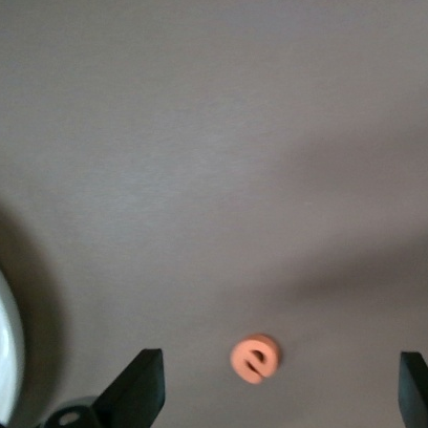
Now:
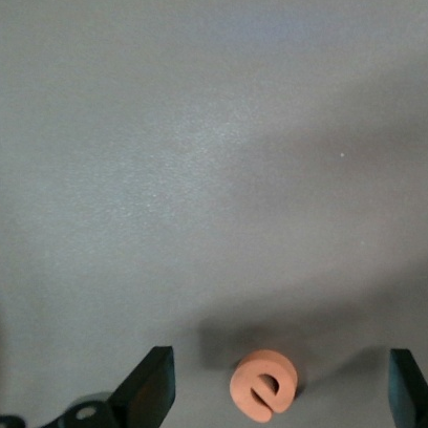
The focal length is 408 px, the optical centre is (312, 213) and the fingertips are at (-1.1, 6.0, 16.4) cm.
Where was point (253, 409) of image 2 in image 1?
[248, 375]
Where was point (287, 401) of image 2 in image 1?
[272, 369]
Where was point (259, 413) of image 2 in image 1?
[252, 378]
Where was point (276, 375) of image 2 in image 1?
[264, 351]
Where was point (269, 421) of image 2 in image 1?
[260, 383]
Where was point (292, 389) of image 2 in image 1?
[275, 362]
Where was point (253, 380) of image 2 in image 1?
[247, 354]
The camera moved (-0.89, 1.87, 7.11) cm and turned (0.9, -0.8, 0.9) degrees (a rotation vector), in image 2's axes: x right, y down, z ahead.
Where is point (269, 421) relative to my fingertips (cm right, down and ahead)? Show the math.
Same point in image 1: (260, 383)
Lens distortion: small
With the camera's turn undone = (260, 383) rotated by (-0.9, 0.8, -0.9) degrees = (268, 391)
Shift in y = 391 - 421 = -30 px
Pixels from centre = 391 - 213 = 178 px
Depth = (focal length · move down - pixels from centre · move ahead) / shift = (408 · 1.87 - 178 · 7.11) / (-30) = (762.96 - 1265.58) / (-30) = -502.62 / (-30) = 16.8 cm
Right of the camera = (x - centre x) · depth / focal length = (269 - 312) · 16.8 / 408 = -1.8 cm
Down from the camera = (y - centre y) · depth / focal length = (421 - 213) · 16.8 / 408 = 8.6 cm
Offset = (right, down, depth) - fingertips = (-1.8, 8.6, 16.8) - (-1.1, 6.0, 16.4) = (-0.7, 2.6, 0.4) cm
Is that point where the fingertips would close? no
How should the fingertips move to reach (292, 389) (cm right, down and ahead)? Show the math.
Same point in image 1: (275, 362)
Lens distortion: small, but the shift is too small to rely on once the turn is undone
Depth ≈ 15.7 cm
Right of the camera = (x - centre x) · depth / focal length = (292 - 312) · 15.7 / 408 = -0.8 cm
Down from the camera = (y - centre y) · depth / focal length = (389 - 213) · 15.7 / 408 = 6.8 cm
Offset = (right, down, depth) - fingertips = (-0.8, 6.8, 15.7) - (-1.1, 6.0, 16.4) = (0.3, 0.8, -0.7) cm
Is that point where the fingertips would close? yes
